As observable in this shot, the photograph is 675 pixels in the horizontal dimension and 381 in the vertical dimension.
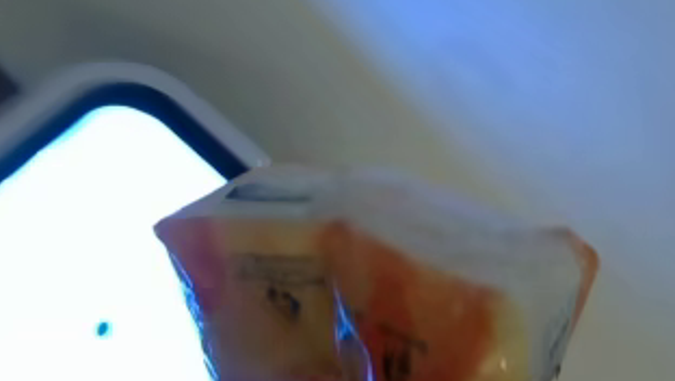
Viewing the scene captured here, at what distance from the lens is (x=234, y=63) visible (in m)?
0.221

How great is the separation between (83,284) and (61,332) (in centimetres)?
1.2

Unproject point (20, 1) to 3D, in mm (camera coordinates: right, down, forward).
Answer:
(-104, -62, 251)

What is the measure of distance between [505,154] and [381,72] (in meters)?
0.041

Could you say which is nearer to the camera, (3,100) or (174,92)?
(174,92)

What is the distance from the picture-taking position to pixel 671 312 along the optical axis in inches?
7.45

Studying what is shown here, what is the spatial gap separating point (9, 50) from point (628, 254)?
220 millimetres

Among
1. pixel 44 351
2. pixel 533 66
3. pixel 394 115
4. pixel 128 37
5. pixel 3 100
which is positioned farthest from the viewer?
pixel 3 100

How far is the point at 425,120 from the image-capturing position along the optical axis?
199 mm

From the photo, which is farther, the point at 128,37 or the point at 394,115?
the point at 128,37

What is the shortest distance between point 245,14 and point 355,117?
43mm

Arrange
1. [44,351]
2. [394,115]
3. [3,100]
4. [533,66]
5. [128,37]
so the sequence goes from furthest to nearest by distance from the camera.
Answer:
[3,100], [128,37], [394,115], [533,66], [44,351]

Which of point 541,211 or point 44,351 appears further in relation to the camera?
point 541,211

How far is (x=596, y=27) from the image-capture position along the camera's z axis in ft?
0.543

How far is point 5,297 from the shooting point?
0.516 feet

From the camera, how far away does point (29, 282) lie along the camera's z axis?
0.161 m

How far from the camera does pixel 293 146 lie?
0.225m

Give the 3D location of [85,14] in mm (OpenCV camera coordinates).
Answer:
(-80, -56, 241)

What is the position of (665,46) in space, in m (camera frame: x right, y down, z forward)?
(0.077, -0.034, 0.160)

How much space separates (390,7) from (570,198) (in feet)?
0.232

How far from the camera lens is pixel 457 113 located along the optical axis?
193 mm

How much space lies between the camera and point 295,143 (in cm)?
22.4

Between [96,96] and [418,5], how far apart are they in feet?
0.273
